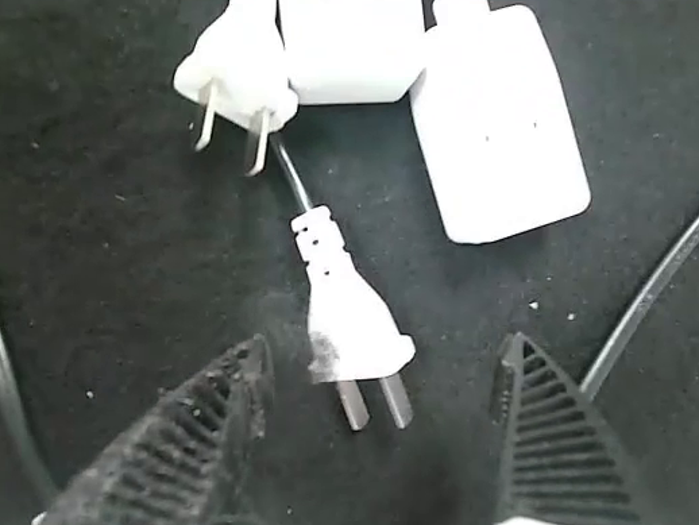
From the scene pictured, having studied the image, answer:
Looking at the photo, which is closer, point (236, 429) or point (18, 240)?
point (236, 429)

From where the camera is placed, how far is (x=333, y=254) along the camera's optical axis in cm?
13.6

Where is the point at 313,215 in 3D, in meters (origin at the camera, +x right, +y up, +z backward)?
(-0.008, 0.010, -0.136)

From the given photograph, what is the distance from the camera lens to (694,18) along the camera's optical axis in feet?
0.54

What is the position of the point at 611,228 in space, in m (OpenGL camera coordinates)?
(0.068, 0.009, -0.163)

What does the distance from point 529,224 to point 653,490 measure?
84mm

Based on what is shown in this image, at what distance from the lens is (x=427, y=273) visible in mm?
155

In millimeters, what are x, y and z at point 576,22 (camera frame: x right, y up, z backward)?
(58, 61, -161)

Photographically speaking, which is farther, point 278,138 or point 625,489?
point 278,138

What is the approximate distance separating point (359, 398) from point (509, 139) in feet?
0.23

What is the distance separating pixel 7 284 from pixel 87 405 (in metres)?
0.03

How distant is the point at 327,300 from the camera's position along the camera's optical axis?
137 mm

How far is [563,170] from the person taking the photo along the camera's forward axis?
0.14 metres

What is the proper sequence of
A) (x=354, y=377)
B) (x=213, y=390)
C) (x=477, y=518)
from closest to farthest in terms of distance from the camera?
(x=213, y=390)
(x=354, y=377)
(x=477, y=518)

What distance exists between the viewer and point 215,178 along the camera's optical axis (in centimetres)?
14.6

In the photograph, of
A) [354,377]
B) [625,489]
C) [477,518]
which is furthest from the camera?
[477,518]

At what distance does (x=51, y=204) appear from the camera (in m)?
0.14

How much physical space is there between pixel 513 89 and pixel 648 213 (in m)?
0.06

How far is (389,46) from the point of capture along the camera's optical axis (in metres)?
0.13

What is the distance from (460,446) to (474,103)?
0.276 feet

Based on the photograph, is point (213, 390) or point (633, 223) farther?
point (633, 223)

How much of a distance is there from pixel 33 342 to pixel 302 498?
74 mm

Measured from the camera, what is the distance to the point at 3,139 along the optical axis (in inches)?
5.44
